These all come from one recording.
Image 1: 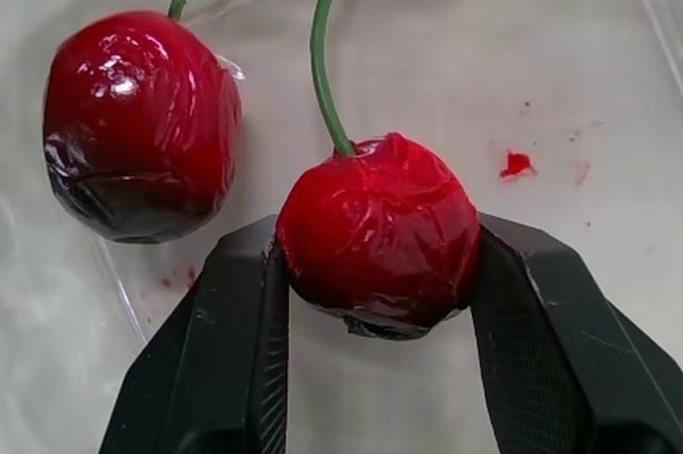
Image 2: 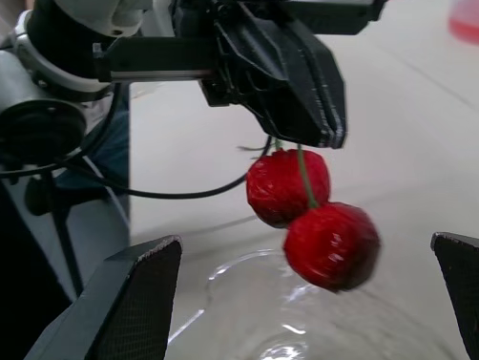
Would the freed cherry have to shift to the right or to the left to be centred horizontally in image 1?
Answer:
right
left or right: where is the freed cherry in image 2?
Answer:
right
